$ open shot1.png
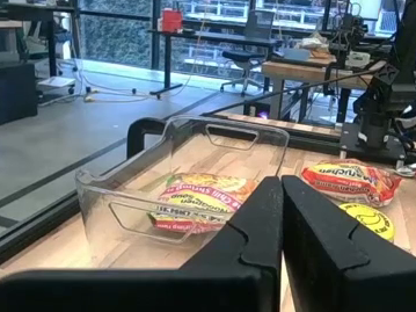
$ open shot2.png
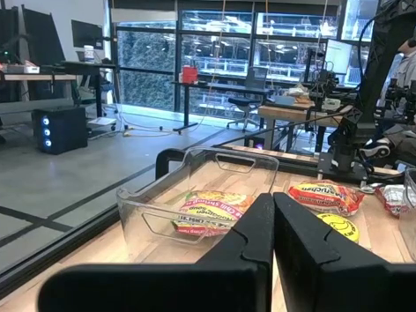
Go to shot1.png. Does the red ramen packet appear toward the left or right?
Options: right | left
right
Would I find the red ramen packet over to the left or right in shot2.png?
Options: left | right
right
